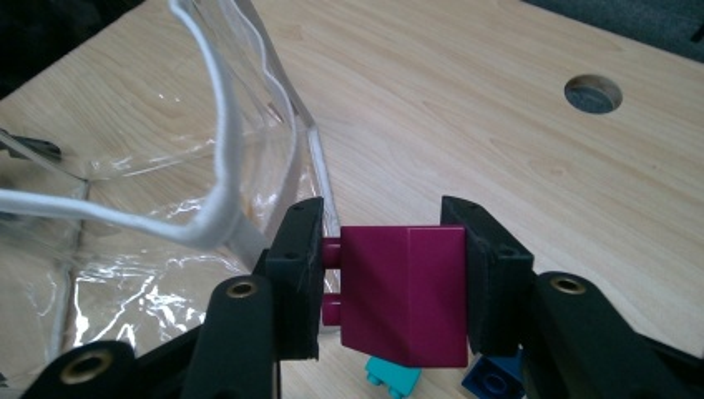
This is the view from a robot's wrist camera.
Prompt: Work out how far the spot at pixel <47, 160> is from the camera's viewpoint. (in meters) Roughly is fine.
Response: I'd estimate 0.38 m.

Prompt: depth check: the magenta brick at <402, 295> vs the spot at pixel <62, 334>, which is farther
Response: That's the spot at pixel <62, 334>.

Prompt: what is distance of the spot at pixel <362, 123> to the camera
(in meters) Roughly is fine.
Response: The spot at pixel <362, 123> sits about 0.36 m away.

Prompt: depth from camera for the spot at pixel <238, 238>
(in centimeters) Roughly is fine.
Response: That's 9 cm.

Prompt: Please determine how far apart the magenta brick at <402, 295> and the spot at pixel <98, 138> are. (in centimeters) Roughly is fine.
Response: The distance is about 43 cm.

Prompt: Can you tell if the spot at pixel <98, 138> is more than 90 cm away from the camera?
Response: No.

